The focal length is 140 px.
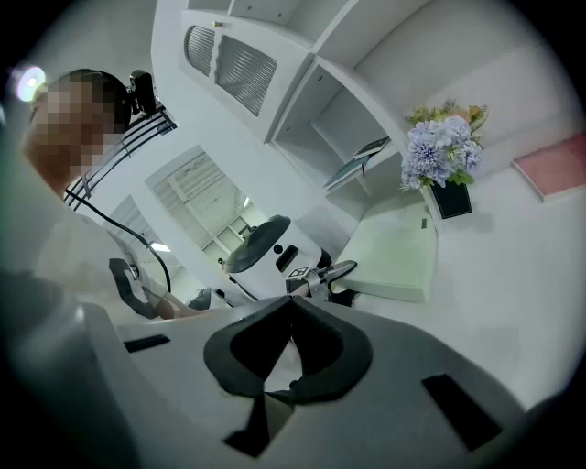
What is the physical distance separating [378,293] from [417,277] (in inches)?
3.90

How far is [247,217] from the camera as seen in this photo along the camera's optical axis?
5.049 metres

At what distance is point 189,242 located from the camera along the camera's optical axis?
3.847 ft

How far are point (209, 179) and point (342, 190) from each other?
2826 millimetres

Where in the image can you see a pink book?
(554, 165)

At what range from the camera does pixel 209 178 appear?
7.902 feet

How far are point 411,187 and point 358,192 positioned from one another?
0.334 meters

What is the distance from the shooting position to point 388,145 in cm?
25.2

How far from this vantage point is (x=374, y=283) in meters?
0.255

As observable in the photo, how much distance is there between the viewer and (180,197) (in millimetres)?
1976

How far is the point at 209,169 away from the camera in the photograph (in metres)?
2.215

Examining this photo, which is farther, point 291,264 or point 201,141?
point 201,141

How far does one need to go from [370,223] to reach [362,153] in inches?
9.09

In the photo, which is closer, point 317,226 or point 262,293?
point 262,293

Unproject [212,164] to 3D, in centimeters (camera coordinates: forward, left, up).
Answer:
(218.3, 147.9, 120.3)

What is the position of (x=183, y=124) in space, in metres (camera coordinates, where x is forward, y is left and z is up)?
(1.201, 1.385, 1.334)

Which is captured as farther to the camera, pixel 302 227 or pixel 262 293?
pixel 302 227

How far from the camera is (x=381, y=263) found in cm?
27.4
